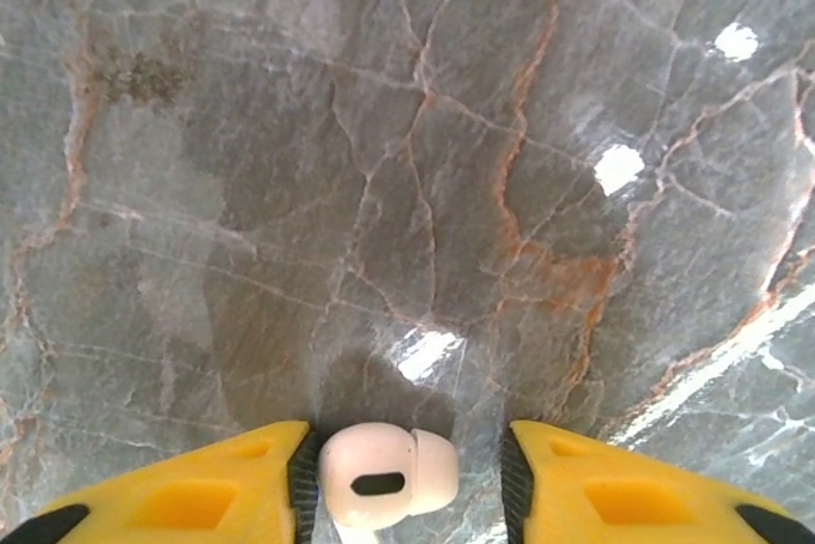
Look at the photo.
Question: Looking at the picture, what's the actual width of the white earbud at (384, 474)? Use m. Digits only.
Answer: 0.020

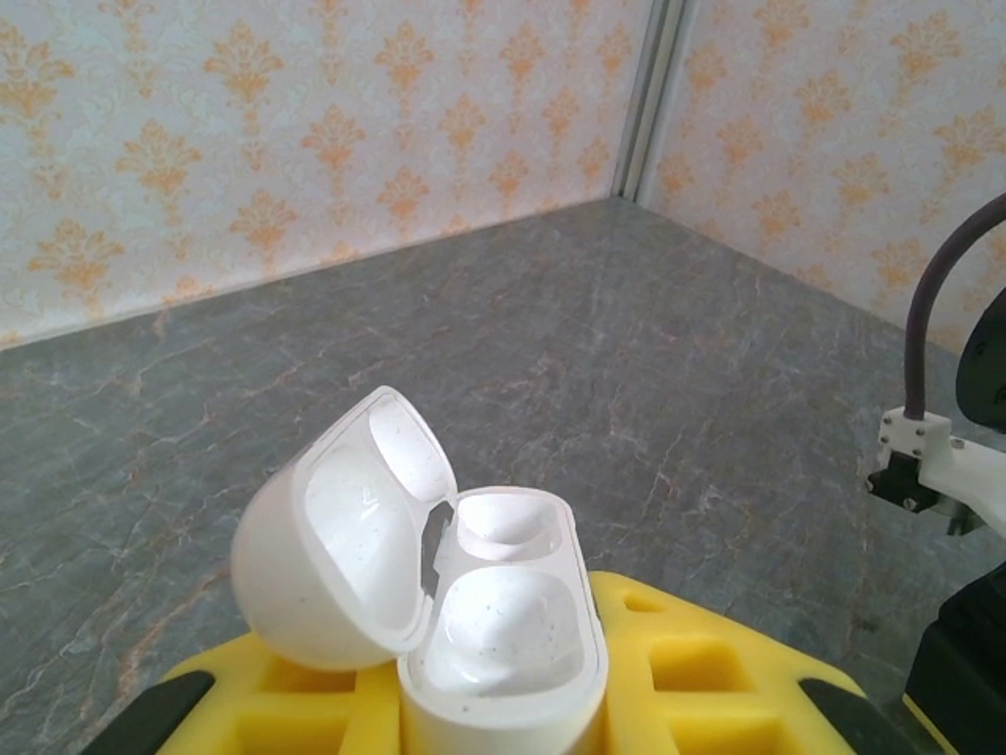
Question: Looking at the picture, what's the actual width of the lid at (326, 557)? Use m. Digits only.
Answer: 0.023

